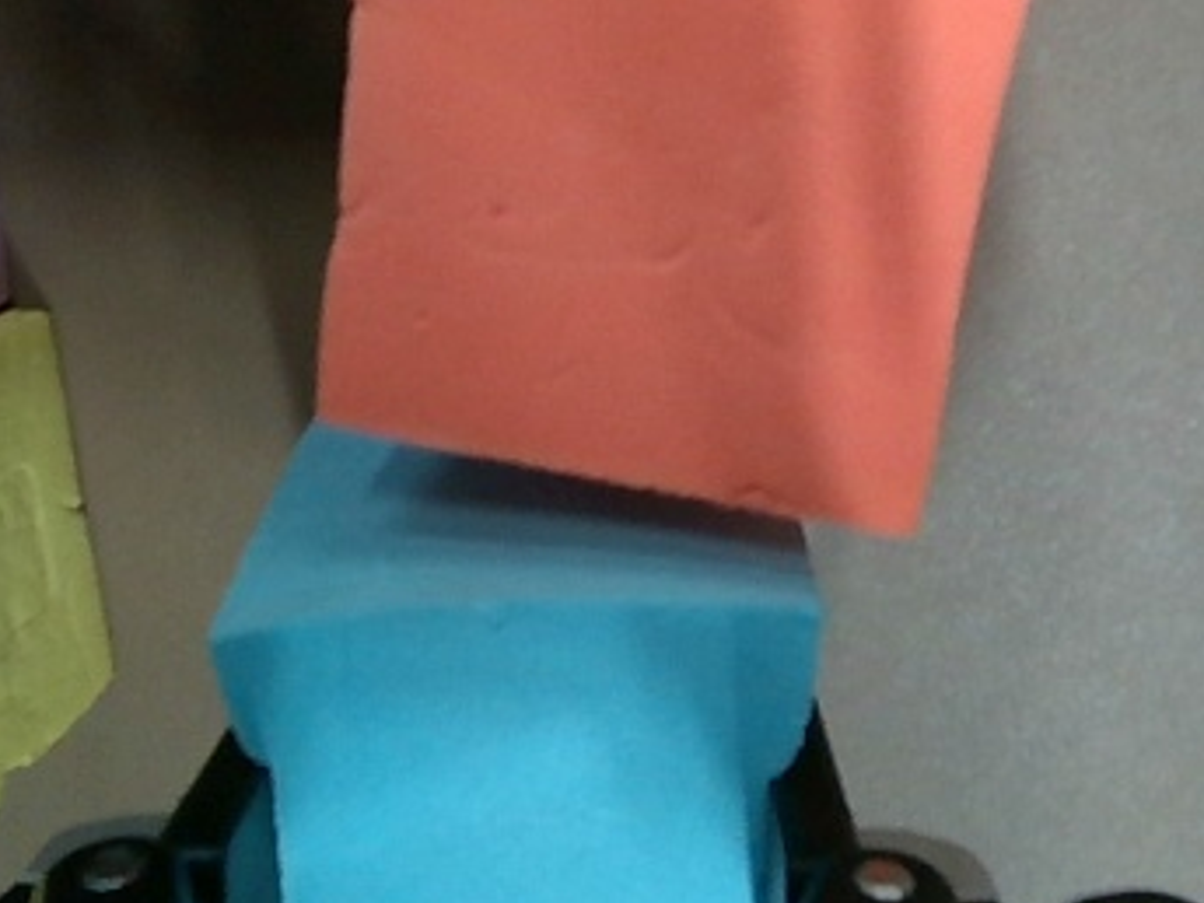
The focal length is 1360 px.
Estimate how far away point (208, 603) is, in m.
0.209
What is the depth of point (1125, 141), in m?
0.168
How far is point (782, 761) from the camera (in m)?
0.138
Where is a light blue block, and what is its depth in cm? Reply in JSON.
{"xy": [519, 799], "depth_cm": 13.2}
